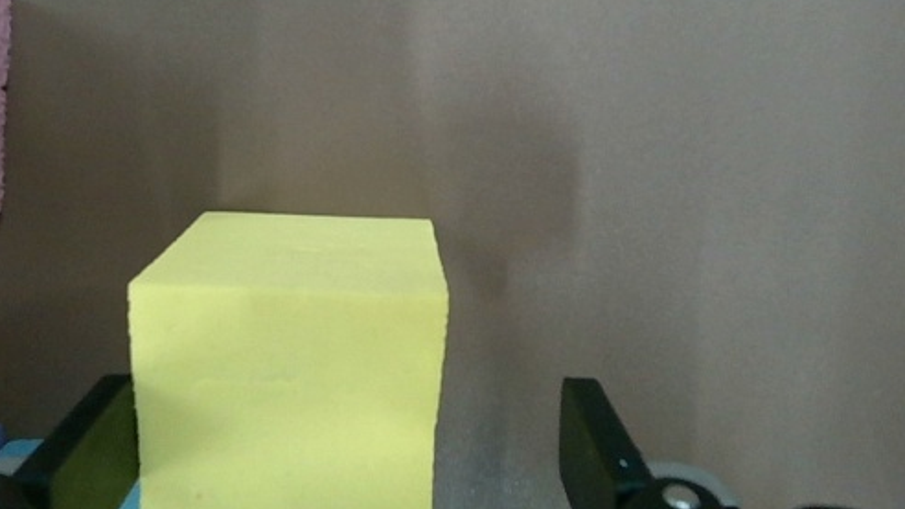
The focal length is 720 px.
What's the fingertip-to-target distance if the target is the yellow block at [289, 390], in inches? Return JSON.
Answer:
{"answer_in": 1.2}
